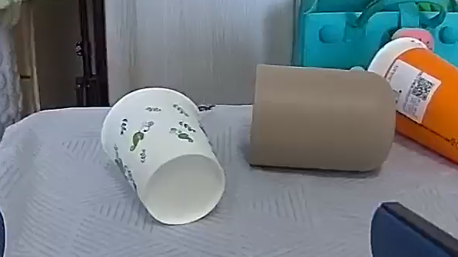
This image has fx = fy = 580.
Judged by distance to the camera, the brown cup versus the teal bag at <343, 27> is closer.
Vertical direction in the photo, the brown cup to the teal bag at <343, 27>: up.
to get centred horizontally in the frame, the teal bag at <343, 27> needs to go left.
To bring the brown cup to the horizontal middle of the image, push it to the left.
